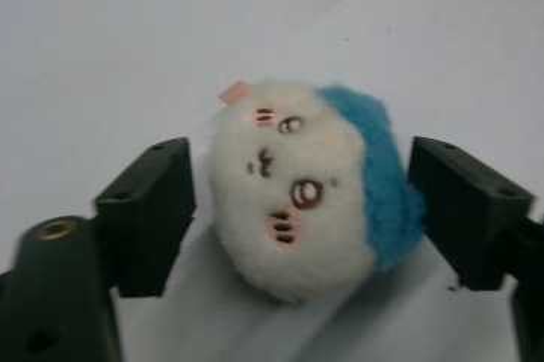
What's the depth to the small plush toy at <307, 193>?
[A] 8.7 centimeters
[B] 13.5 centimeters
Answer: A
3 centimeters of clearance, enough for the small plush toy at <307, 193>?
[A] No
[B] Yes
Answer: A
